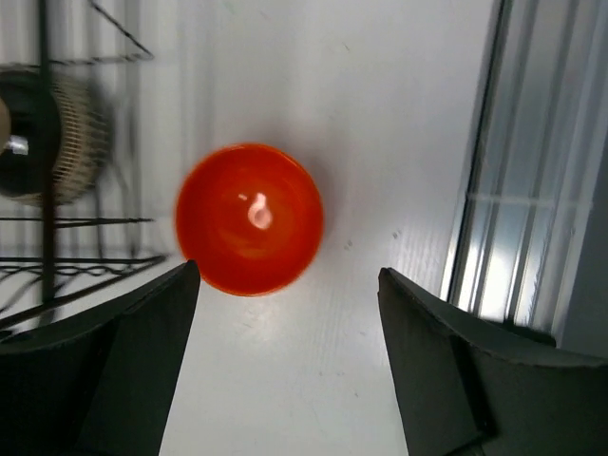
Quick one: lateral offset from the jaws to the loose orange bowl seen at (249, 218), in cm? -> 3.9cm to the left
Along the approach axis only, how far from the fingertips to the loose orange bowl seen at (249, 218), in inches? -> 4.7in
